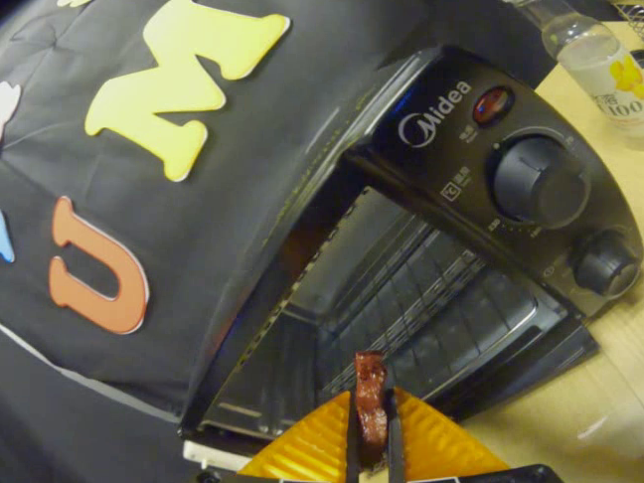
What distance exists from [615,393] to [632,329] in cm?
4.6

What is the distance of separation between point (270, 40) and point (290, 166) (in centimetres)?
24.2

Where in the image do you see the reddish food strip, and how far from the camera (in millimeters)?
(371, 399), 108 millimeters

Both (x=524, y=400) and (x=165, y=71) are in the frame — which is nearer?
(x=524, y=400)

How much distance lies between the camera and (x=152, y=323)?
61.4 cm

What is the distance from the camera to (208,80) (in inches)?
16.61

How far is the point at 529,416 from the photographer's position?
143 mm

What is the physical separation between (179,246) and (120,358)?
0.456 metres

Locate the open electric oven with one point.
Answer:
(524, 173)

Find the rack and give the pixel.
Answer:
(423, 297)

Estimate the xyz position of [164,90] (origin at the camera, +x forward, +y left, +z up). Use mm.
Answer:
(427, 270, 288)

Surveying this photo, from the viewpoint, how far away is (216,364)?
0.150 m

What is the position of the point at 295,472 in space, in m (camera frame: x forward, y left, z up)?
(0.066, 0.010, -0.071)

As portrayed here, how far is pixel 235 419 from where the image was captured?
0.208m

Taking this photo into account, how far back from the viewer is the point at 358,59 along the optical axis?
389 mm

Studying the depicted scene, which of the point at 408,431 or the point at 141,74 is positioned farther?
the point at 141,74

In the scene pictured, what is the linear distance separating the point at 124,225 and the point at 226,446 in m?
0.491

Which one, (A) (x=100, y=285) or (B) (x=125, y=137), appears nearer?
(B) (x=125, y=137)

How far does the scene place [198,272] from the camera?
1.815ft

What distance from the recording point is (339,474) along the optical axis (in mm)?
65
